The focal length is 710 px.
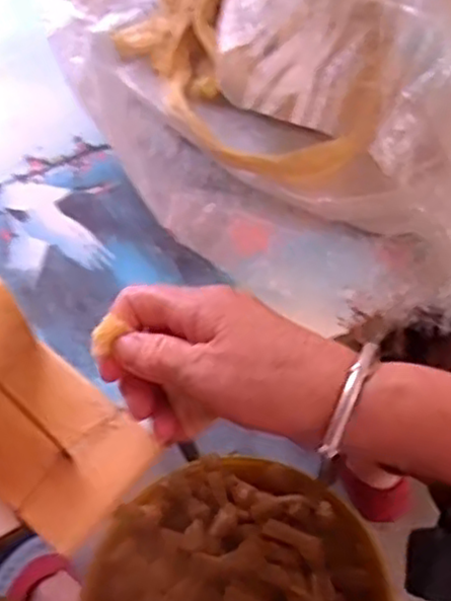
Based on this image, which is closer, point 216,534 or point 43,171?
point 43,171

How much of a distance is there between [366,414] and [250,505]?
0.320 meters

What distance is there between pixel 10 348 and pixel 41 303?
66 millimetres

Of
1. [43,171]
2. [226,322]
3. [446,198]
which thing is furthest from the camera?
[43,171]

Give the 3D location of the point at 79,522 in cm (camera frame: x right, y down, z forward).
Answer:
(-7.1, 10.8, 34.6)

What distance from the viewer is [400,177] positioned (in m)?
0.380

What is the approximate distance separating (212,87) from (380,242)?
6.25 inches

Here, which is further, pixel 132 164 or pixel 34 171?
pixel 34 171

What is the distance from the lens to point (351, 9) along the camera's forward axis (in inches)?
15.65

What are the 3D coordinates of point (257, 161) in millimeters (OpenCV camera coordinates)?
(21, -88, 452)

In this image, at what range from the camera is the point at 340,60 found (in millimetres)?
397

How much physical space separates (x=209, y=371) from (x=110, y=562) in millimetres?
332

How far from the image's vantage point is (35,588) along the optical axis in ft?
2.404

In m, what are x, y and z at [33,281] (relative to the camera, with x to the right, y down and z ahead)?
(-0.116, -0.011, 0.436)

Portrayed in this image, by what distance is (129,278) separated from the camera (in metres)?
0.437

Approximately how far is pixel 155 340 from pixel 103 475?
0.080 m

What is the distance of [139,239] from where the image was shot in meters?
0.449

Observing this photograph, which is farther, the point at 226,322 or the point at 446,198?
the point at 446,198

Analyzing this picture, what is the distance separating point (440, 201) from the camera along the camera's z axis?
38.5 centimetres

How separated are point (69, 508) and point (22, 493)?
27mm

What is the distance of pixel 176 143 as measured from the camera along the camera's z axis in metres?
0.484

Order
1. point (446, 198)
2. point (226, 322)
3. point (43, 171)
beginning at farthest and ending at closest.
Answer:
point (43, 171) > point (446, 198) > point (226, 322)

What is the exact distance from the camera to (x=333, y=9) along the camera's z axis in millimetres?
406
